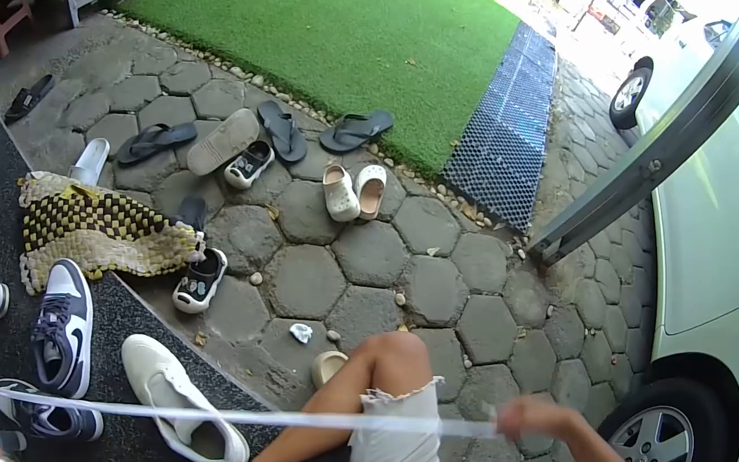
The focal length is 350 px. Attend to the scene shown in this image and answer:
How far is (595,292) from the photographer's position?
1132mm

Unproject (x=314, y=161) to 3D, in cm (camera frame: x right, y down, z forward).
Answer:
(-16.2, -20.8, 101.0)

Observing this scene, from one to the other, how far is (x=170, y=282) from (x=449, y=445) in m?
0.793

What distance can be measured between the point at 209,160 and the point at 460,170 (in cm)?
79.8

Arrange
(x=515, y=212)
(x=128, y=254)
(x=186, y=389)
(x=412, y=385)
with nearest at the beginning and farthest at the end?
(x=186, y=389)
(x=412, y=385)
(x=128, y=254)
(x=515, y=212)

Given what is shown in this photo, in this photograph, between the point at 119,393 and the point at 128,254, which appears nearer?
the point at 119,393

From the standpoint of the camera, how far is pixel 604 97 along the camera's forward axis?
2277mm

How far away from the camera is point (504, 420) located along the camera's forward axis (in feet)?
1.485

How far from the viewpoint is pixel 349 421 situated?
0.411 meters

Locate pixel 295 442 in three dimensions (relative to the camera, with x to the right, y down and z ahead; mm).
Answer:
(-107, 331, 456)

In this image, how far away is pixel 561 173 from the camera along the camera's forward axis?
4.597ft

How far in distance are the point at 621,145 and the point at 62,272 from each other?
2866 mm

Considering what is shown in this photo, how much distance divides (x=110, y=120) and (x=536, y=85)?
7.035 ft

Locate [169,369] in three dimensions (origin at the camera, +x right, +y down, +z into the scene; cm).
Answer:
(-31.7, 22.6, 45.3)

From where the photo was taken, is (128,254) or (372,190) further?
(372,190)

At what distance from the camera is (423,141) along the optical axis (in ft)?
3.744

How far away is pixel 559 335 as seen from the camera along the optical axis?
986 millimetres

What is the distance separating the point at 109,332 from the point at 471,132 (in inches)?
51.15

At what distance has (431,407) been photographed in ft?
1.678

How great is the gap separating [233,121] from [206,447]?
847 mm

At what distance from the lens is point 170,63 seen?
1.057m

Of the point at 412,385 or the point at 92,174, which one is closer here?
the point at 412,385

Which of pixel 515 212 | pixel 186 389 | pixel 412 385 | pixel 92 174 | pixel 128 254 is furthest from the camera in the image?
pixel 515 212
